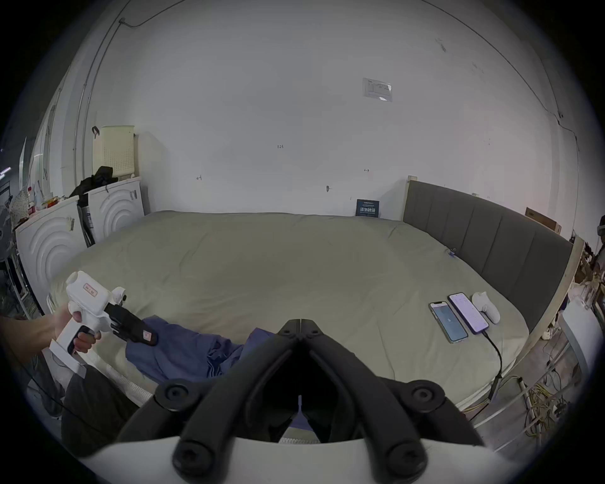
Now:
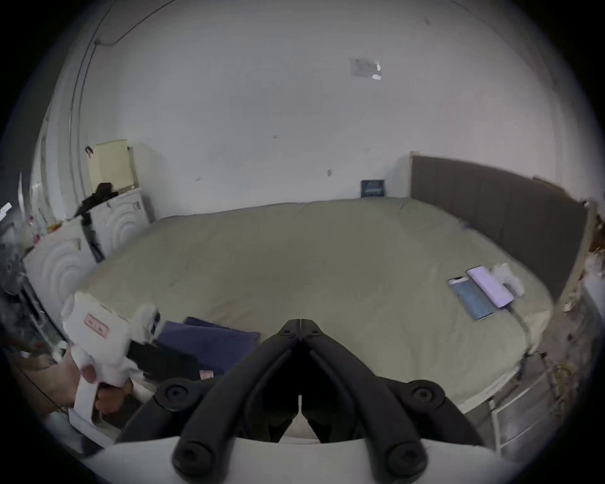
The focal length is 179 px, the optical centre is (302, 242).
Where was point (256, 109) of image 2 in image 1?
[265, 117]
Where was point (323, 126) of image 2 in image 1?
[328, 142]
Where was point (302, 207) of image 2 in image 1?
[297, 218]
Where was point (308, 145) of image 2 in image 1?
[310, 159]
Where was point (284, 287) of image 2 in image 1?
[275, 295]
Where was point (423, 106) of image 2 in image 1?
[426, 134]
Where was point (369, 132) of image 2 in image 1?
[371, 154]
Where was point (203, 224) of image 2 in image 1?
[199, 222]
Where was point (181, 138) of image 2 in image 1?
[188, 134]
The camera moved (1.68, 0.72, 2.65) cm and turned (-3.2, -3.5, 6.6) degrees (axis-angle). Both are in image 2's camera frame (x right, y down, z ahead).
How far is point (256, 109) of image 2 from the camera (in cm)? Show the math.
Match in image 1: (265, 117)
Lens distortion: too large to triangulate
Estimated depth ≈ 95.3 cm
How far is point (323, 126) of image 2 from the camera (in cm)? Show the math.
Match in image 1: (328, 142)
Lens distortion: too large to triangulate
Estimated depth ≈ 100.3 cm
